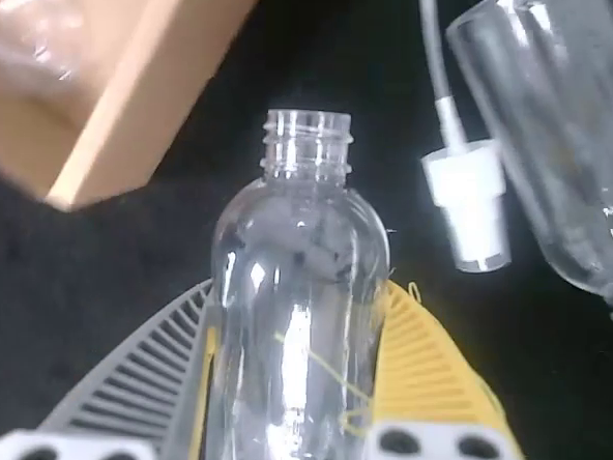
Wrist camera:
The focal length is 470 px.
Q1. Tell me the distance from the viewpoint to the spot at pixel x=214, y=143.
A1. 19.1cm

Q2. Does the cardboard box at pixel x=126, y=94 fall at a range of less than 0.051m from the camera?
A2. no

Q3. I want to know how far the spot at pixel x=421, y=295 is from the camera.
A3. 18.6cm

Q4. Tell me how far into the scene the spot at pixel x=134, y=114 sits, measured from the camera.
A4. 13.6cm

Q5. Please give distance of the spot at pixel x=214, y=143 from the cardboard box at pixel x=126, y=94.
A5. 6.7cm

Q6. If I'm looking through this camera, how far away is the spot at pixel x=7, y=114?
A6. 17.5cm

